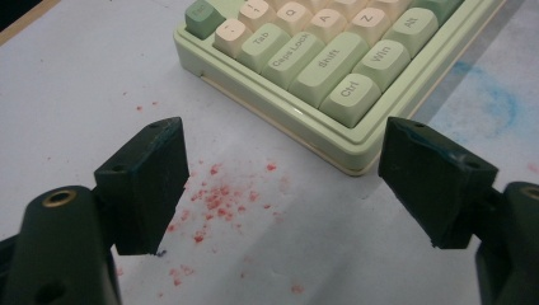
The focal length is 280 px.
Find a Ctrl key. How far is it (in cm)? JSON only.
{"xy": [348, 102], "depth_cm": 11.6}
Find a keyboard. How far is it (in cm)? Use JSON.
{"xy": [332, 65], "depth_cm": 12.6}
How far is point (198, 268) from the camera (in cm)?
12.8
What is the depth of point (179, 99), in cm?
18.5
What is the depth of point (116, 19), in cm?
25.8
